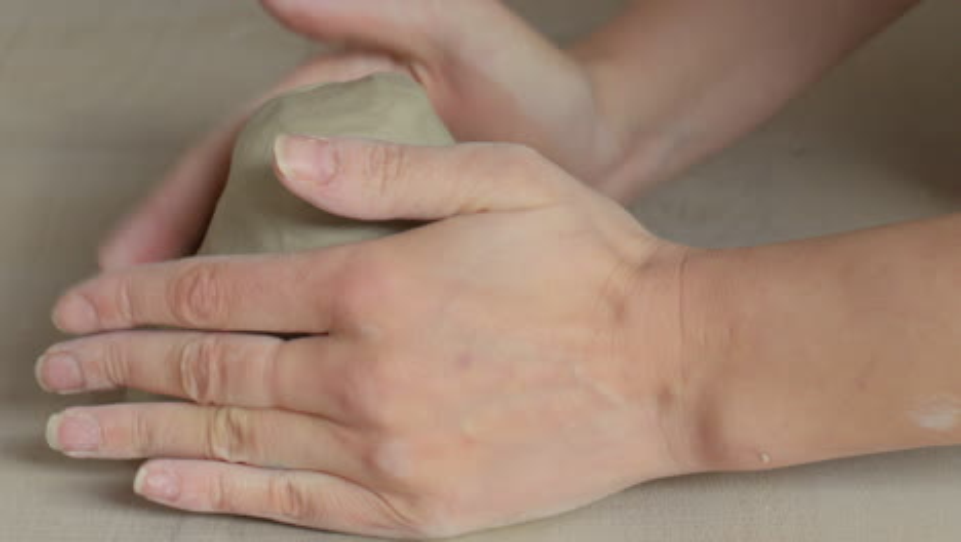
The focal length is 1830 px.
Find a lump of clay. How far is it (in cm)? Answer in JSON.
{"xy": [313, 115], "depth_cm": 50.4}
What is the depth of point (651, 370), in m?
0.469
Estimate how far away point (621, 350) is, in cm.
47.0
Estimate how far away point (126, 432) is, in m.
0.483
